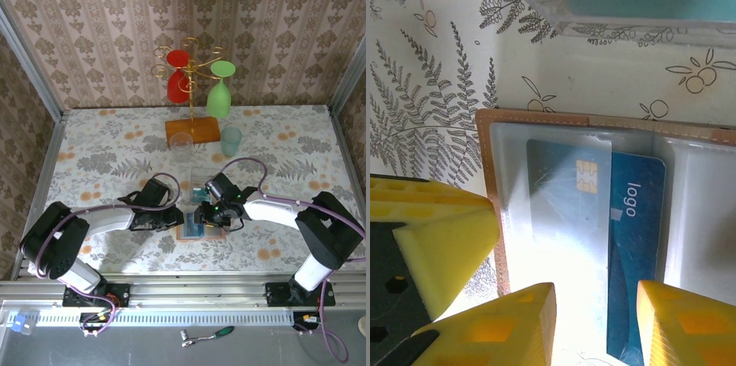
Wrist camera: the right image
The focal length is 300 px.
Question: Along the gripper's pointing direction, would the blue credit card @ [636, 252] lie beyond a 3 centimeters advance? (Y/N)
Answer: N

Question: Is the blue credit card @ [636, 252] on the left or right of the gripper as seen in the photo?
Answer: right

